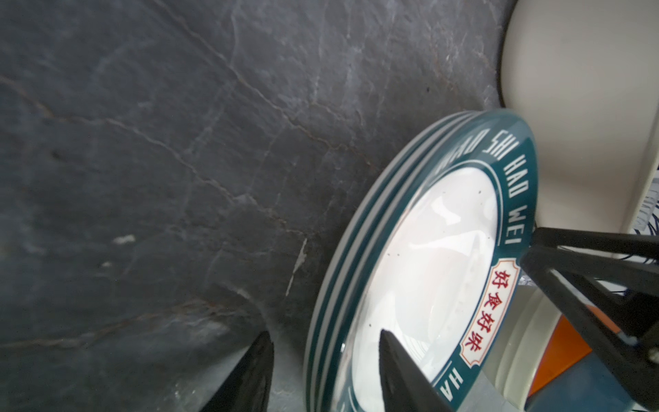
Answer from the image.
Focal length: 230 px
Query: Need to know if point 138,130 is further from the camera than point 273,141.
A. No B. Yes
Result: A.
Query: Which is nearer in depth, point 571,92 or point 513,320?
A. point 571,92 B. point 513,320
Result: A.
Query: Depth estimate for point 434,364, please.
A. 17.7 cm B. 36.6 cm
Result: A.
Query: What is the true 3D distance from point 138,130 to point 273,141?
A. 3.8 cm B. 0.8 cm C. 1.4 cm D. 2.3 cm
Result: A.
Query: I'm wondering how far point 81,249 is from point 434,364.
A. 43.3 cm B. 21.3 cm
Result: B.
Query: Looking at this photo, what's the depth of point 188,232?
A. 7.4 cm B. 21.2 cm C. 14.9 cm D. 10.5 cm
Result: A.
Query: please estimate depth for point 81,249
A. 3.3 cm B. 1.9 cm C. 10.9 cm D. 6.0 cm
Result: D.
Query: Point 571,92 is how far from point 188,232?
A. 9.8 cm B. 20.8 cm
Result: B.
